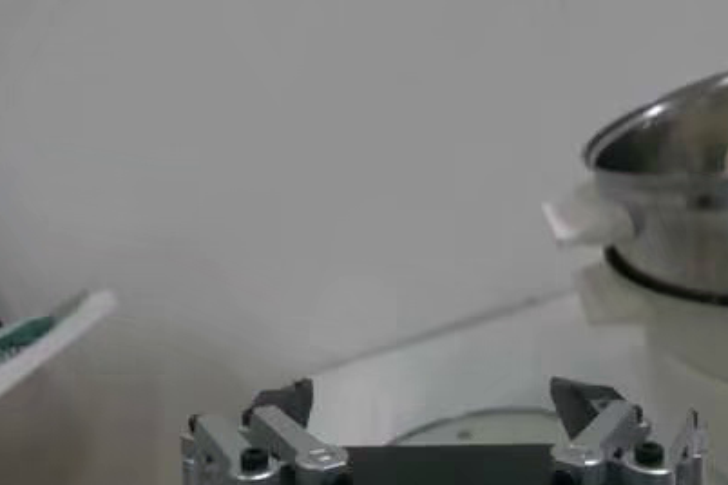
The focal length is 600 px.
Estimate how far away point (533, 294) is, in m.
0.74
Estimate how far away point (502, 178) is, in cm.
69.7
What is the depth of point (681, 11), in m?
0.63
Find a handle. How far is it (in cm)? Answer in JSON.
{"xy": [591, 221], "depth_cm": 36.7}
